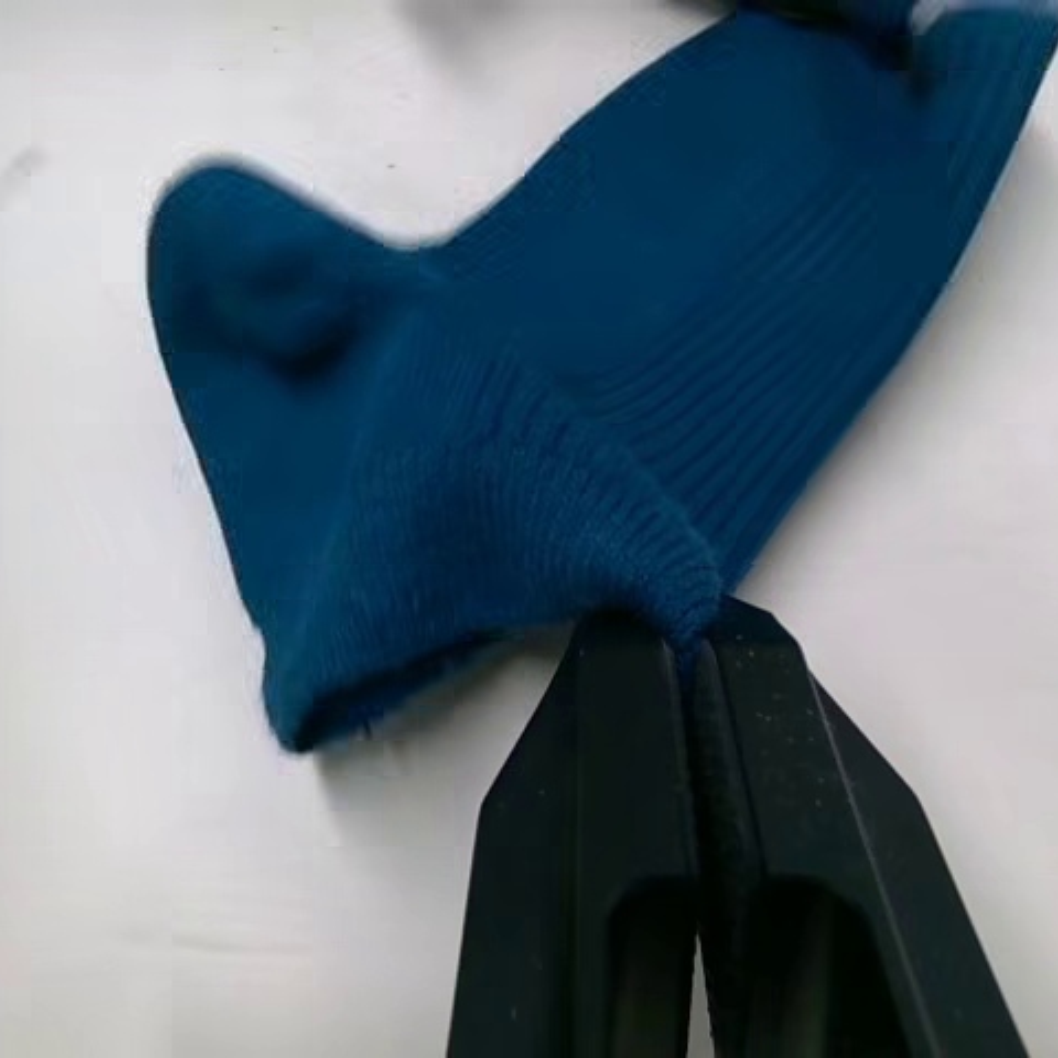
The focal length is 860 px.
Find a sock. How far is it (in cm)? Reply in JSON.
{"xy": [558, 413], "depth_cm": 10.5}
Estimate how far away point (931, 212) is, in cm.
13.8
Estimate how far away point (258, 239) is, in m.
0.12
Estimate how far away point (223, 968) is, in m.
0.10
